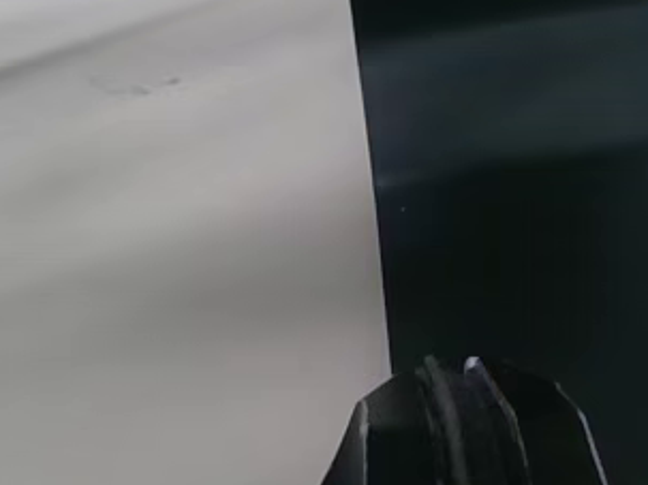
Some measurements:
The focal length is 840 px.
Prompt: In the actual world, point <443, 251> is how far from point <317, 178>? Use metres. Return JSON.
Response: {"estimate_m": 0.030}

Prompt: In the actual world, point <1, 45> is how far from point <540, 370>? Use metres. Return JSON.
Response: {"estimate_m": 0.158}

Prompt: In the actual world, point <390, 58> is how far from point <131, 92>? Use metres. Return JSON.
Response: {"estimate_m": 0.064}

Prompt: Is point <390, 58> in excess of 0.086 m from the lens? Return JSON.
Response: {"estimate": true}

